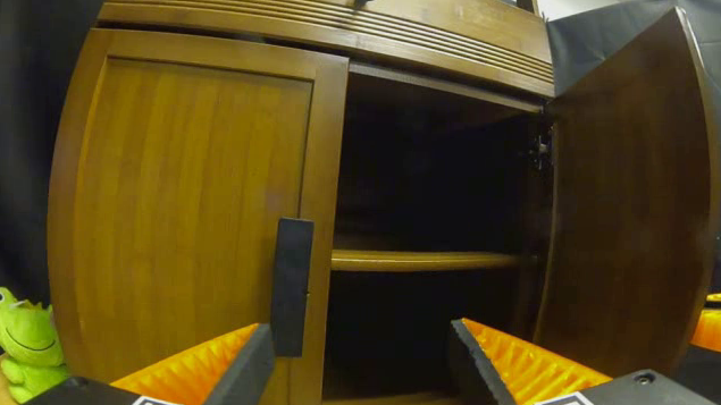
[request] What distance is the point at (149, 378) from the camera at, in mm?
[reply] 96 mm, roughly.
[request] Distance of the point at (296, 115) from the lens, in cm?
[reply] 34.0 cm, roughly.
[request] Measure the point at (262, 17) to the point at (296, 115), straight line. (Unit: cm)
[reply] Somewhere around 12.6 cm.
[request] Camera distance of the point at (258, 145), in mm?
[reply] Estimated at 331 mm.
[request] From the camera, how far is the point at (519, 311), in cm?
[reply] It's roughly 44.2 cm from the lens.
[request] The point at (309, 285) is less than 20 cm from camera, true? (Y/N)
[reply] N.
